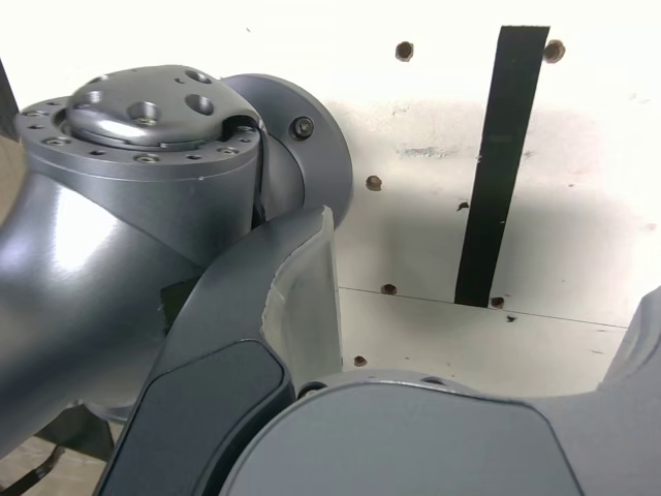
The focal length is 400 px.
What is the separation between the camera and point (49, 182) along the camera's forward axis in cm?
9.9

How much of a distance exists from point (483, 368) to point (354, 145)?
6.72 inches

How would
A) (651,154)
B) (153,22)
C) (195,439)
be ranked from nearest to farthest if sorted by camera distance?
1. (195,439)
2. (651,154)
3. (153,22)

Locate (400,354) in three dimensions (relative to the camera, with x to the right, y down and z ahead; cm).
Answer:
(5.0, 7.3, 27.9)

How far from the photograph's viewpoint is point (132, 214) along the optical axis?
0.103 meters

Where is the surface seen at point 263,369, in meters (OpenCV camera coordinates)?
(-0.011, 0.021, 0.069)

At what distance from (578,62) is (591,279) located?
11.5 cm

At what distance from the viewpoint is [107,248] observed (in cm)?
10.4

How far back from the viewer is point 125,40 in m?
0.217

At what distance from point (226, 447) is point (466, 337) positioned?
228 mm

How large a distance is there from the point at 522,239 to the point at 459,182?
0.048 meters

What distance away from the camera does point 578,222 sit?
209mm

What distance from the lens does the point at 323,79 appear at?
20.3cm

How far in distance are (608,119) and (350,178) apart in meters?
0.124

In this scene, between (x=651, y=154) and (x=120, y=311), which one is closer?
(x=120, y=311)

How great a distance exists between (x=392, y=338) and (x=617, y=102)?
0.179m

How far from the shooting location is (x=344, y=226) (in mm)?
241

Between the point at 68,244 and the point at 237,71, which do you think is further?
the point at 237,71

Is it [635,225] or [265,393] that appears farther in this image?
[635,225]

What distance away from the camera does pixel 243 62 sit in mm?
208

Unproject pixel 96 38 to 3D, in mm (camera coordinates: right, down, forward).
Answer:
(-127, -116, 220)

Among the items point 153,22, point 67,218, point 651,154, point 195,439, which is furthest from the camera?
point 153,22

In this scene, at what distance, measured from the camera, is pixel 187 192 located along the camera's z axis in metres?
0.106
